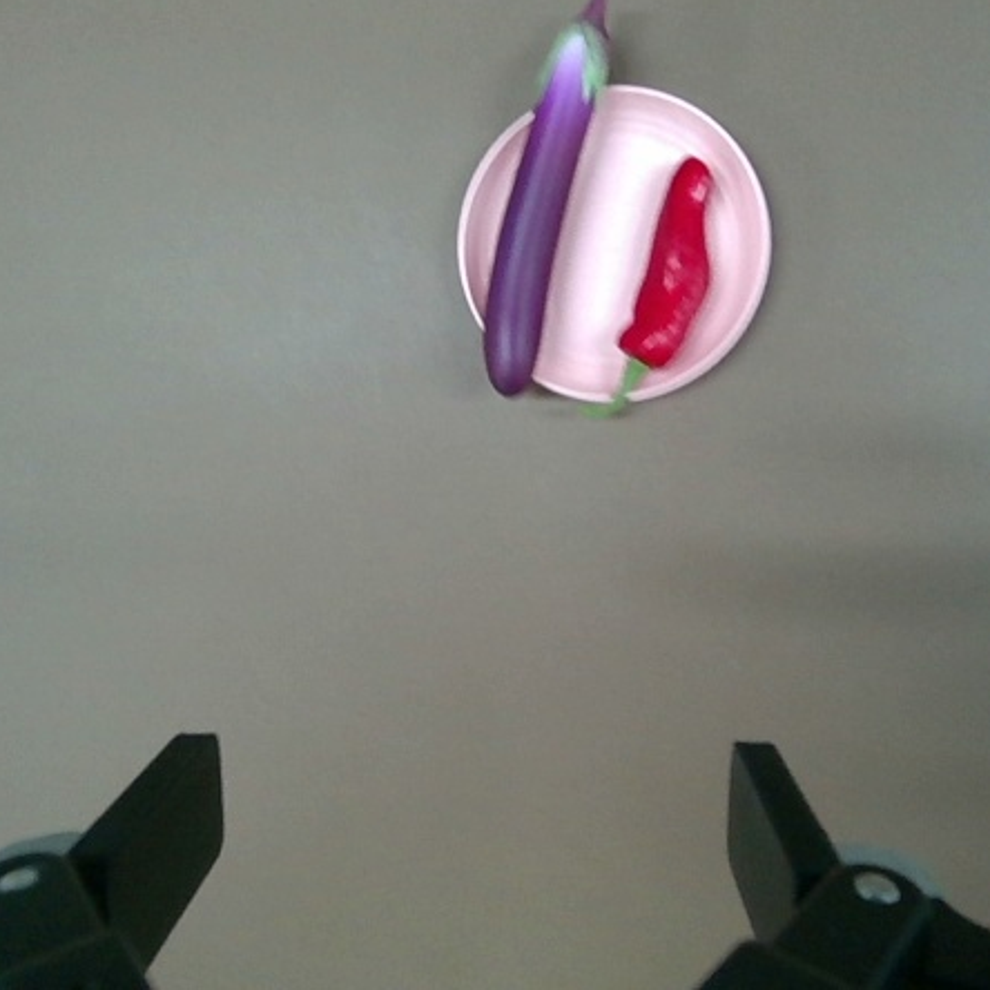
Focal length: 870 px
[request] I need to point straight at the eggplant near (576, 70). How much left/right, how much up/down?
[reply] Translate 1.4 in right and 10.3 in up.
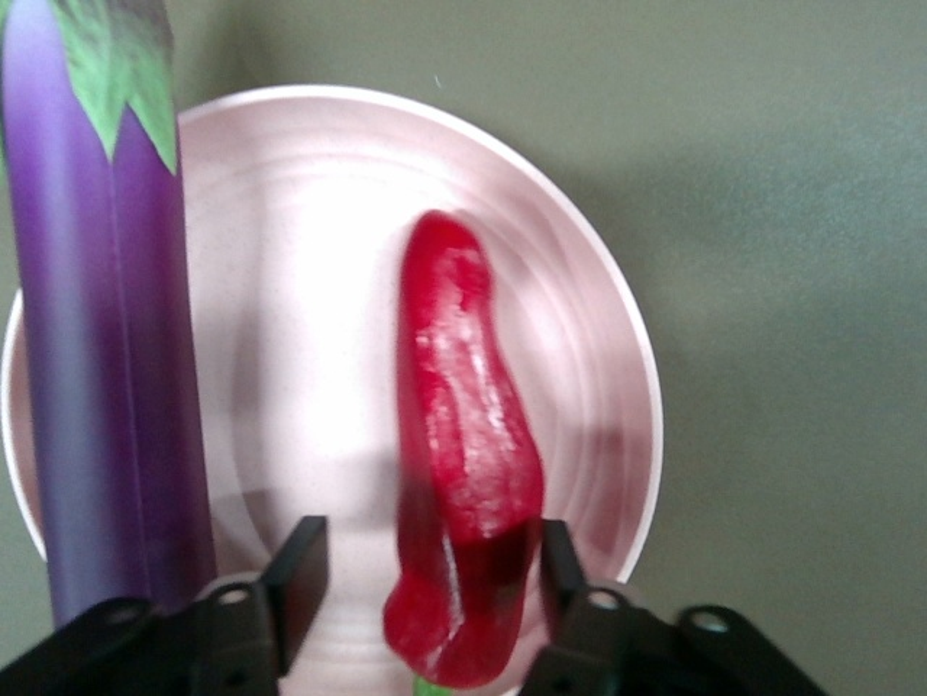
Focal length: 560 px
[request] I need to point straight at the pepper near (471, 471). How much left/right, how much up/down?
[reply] Translate 0.4 in right and 1.3 in up.
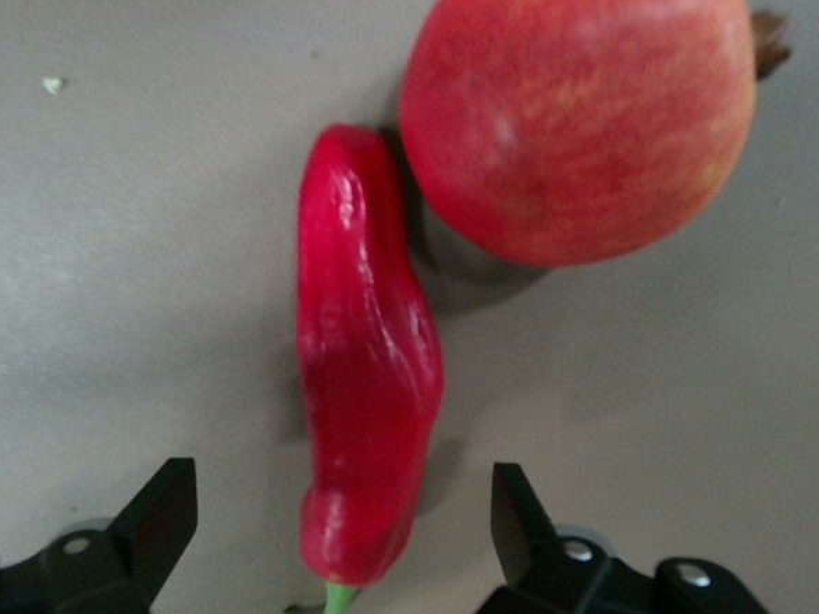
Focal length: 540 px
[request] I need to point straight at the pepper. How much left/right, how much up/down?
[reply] Translate 0.3 in right and 1.9 in up.
